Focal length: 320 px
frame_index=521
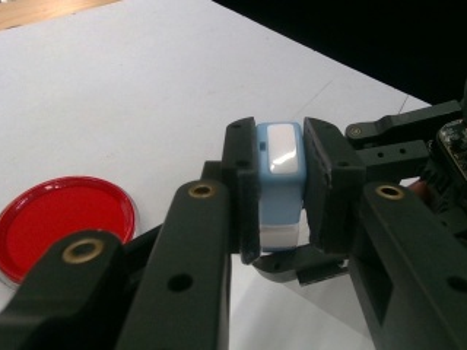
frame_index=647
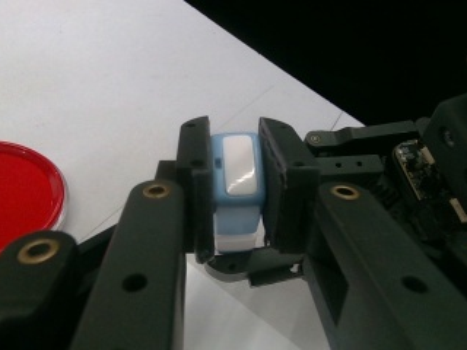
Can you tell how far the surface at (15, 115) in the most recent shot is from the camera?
21.1 centimetres
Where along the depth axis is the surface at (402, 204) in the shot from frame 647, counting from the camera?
15.2 centimetres
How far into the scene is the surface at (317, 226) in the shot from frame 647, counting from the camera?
8.2 centimetres
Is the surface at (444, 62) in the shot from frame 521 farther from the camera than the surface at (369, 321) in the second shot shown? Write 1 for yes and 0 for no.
1
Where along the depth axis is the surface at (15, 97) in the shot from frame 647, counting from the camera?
22.1 centimetres
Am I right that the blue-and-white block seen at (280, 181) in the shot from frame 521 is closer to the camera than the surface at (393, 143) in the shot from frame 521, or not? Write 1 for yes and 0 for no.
1
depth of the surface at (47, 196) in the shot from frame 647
17.3 centimetres
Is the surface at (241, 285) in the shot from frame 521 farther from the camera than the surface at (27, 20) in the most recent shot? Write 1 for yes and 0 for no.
0
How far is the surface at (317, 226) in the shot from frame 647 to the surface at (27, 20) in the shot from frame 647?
33.2 centimetres
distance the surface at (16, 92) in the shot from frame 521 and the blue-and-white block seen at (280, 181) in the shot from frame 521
28.0 centimetres
